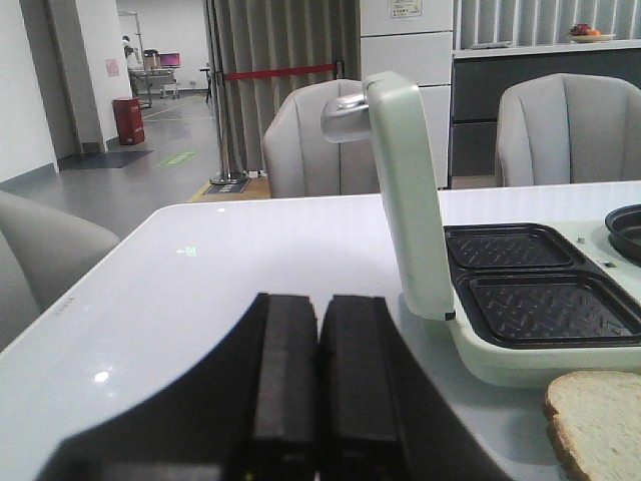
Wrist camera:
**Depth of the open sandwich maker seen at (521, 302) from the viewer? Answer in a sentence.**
Measured from the camera, the open sandwich maker seen at (521, 302) is 42.1 centimetres away.

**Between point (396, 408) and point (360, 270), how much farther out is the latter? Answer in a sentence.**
Subtracting the depth of point (396, 408) from that of point (360, 270) gives 55.1 centimetres.

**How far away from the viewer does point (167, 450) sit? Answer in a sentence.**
The picture puts point (167, 450) at a depth of 6.3 centimetres.

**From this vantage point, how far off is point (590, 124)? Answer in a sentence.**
Seen from the camera, point (590, 124) lies at a depth of 134.1 centimetres.

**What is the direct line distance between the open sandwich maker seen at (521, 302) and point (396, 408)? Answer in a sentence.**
The distance of the open sandwich maker seen at (521, 302) from point (396, 408) is about 38.1 centimetres.

